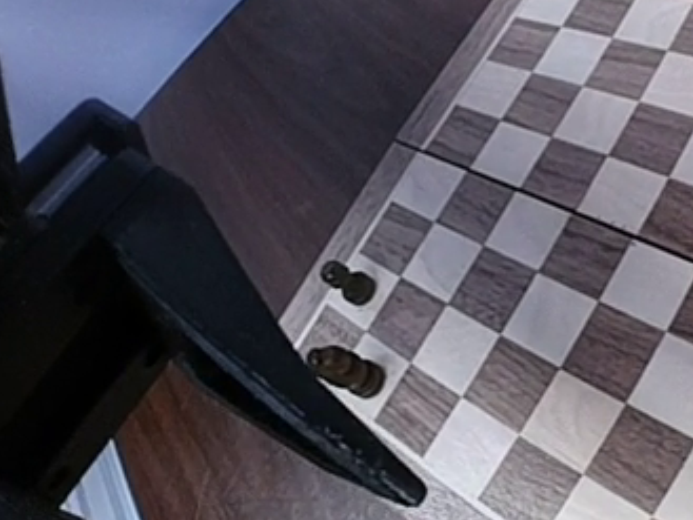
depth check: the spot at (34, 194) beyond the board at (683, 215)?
No

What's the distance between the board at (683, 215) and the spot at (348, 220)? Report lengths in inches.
About 6.6 in

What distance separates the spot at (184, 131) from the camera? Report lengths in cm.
About 55.0 cm

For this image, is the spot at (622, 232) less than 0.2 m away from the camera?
No

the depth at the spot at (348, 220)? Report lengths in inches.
About 14.3 in

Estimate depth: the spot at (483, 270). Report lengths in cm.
About 30.0 cm

